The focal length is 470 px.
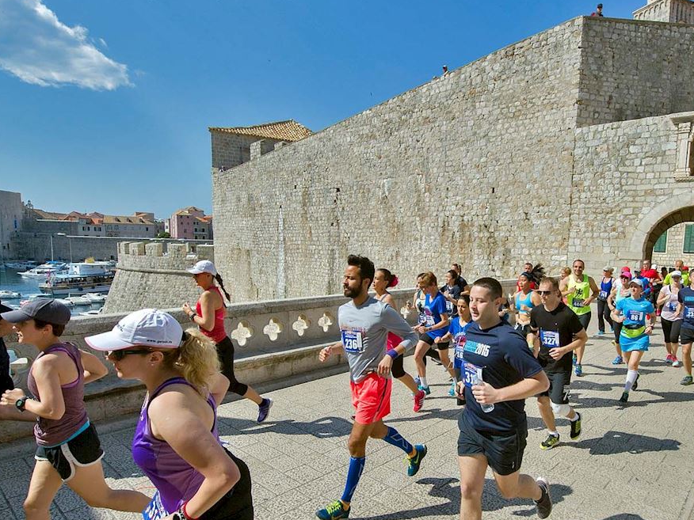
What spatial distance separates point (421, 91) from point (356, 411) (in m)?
18.6

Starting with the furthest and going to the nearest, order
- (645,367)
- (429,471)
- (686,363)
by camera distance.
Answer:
(645,367), (686,363), (429,471)

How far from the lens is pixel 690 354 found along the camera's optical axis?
19.9 feet

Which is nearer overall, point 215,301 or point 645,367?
point 215,301

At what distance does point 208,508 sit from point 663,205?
46.3ft

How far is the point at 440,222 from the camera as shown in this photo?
19.1 m

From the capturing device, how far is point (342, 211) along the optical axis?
24831 millimetres

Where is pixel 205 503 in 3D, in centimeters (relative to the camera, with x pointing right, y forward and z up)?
(-50, 176, -89)

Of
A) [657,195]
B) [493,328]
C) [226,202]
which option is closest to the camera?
[493,328]

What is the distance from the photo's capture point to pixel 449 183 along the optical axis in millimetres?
18684

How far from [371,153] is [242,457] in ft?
64.3

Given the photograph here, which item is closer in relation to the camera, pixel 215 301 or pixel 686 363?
pixel 215 301

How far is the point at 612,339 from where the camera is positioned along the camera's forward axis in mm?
9501

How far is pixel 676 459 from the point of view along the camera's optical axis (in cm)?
388

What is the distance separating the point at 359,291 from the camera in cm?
381

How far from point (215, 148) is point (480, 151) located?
27.4m

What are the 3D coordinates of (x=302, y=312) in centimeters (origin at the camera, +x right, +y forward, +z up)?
(-64, 762, -84)

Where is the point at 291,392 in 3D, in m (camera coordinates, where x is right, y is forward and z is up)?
(-0.71, 6.56, -1.83)

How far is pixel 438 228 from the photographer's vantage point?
19.2 metres

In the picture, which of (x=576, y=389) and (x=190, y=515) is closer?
(x=190, y=515)

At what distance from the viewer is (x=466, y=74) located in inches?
704

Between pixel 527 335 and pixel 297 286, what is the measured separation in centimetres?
2386

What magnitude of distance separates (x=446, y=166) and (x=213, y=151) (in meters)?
25.7
